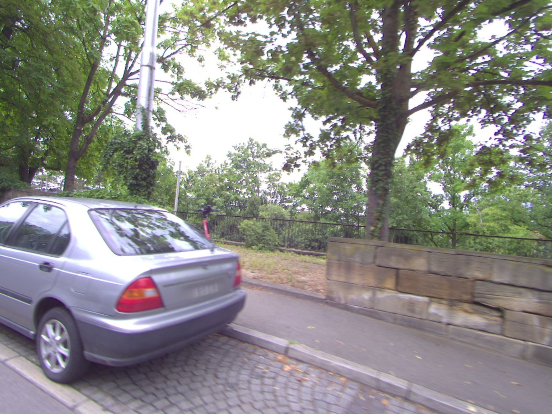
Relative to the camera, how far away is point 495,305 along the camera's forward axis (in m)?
4.02

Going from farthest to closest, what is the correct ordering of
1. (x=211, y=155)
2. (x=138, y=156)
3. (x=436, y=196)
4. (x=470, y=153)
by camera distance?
(x=211, y=155) > (x=436, y=196) > (x=470, y=153) > (x=138, y=156)

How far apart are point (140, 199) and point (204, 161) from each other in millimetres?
28813

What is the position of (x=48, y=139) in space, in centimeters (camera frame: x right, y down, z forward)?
(-978, -281, 1434)

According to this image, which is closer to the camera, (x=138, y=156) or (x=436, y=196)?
(x=138, y=156)

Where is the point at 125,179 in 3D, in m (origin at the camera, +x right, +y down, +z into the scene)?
(-3.63, -0.63, 8.10)

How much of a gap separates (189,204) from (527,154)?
32.1 meters

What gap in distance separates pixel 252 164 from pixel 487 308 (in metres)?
31.9

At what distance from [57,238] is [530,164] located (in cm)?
998

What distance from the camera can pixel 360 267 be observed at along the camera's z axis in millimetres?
4806

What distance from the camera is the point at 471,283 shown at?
163 inches

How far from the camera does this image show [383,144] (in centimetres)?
561

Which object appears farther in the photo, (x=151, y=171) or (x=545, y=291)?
(x=151, y=171)

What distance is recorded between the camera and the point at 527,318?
384 centimetres

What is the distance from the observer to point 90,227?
2.74m

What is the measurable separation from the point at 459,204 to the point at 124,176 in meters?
29.7

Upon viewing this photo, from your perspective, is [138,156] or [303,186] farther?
[303,186]

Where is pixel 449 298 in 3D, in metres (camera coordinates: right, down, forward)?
(2.10, 1.08, 4.21)

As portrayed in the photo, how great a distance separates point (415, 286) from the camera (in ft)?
14.4

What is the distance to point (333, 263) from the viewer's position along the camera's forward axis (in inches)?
197

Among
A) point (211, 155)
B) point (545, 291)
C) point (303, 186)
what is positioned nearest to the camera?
point (545, 291)

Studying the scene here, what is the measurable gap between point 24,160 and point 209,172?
18.3 metres

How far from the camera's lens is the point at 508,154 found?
28.7ft
